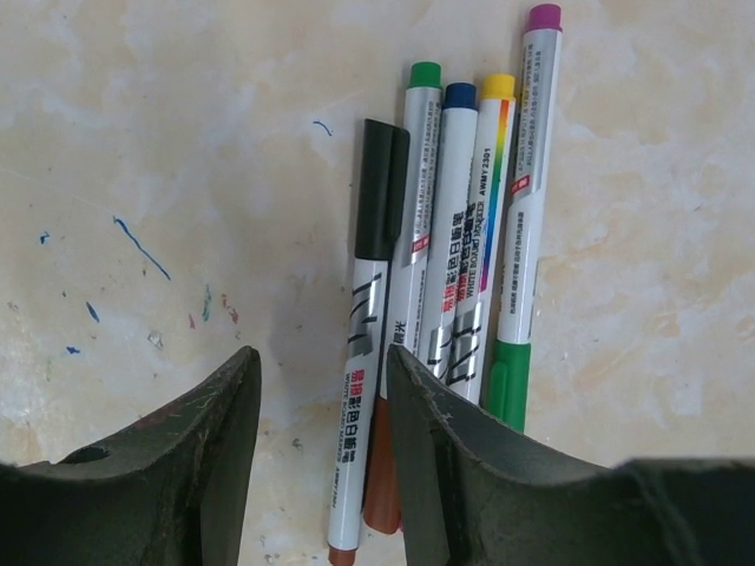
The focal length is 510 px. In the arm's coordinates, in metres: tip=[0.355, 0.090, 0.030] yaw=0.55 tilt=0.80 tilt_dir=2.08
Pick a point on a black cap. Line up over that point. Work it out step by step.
Black cap: at (387, 138)
Where the gripper would land: (323, 348)
Gap right in the image ≈ 0.018 m
Gap up in the image ≈ 0.063 m
Image right, in the arm's axes = (cos(yaw), sin(yaw)) = (cos(0.55), sin(0.55)) = (0.853, 0.523)
Image up, in the arm's axes = (-sin(yaw), cos(yaw)) = (-0.523, 0.853)
Move = gap right * image right + gap up * image up = 0.018 * (0.853, 0.523) + 0.063 * (-0.523, 0.853) = (-0.018, 0.063) m
Target = tip + move = (0.355, 0.090) + (-0.018, 0.063) = (0.337, 0.153) m
Distance to move = sqrt((-0.018)^2 + 0.063^2) = 0.066 m
Lined up before the move (within 0.02 m)? 0.066 >= 0.02, so no
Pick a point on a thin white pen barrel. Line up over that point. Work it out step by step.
Thin white pen barrel: at (363, 364)
Where the gripper would land: (323, 348)
Gap right in the image ≈ 0.013 m
Gap up in the image ≈ -0.004 m
Image right, in the arm's axes = (cos(yaw), sin(yaw)) = (cos(0.55), sin(0.55)) = (0.853, 0.523)
Image up, in the arm's axes = (-sin(yaw), cos(yaw)) = (-0.523, 0.853)
Move = gap right * image right + gap up * image up = 0.013 * (0.853, 0.523) + (-0.004) * (-0.523, 0.853) = (0.013, 0.003) m
Target = tip + move = (0.355, 0.090) + (0.013, 0.003) = (0.368, 0.093) m
Distance to move = sqrt(0.013^2 + 0.003^2) = 0.013 m
Lined up before the move (within 0.02 m)? 0.013 < 0.02, so yes
